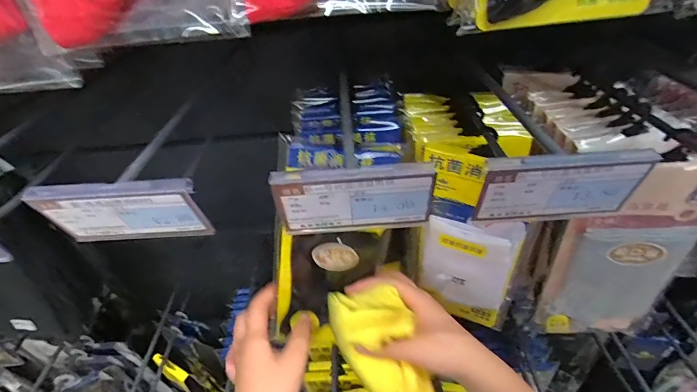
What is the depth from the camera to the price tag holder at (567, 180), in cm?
18.3
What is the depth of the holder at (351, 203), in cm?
18.7
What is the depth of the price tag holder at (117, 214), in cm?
19.3
